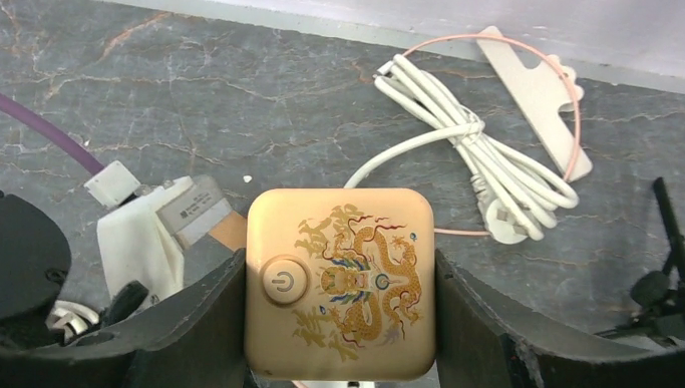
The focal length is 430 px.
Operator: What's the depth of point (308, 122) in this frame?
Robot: It's roughly 37.1 cm from the lens.
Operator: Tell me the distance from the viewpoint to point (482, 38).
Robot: Estimated at 36.9 cm.
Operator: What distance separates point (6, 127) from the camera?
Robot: Depth: 40.7 cm.
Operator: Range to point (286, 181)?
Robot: Somewhere near 35.4 cm.
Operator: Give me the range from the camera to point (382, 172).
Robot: I'd say 34.7 cm.
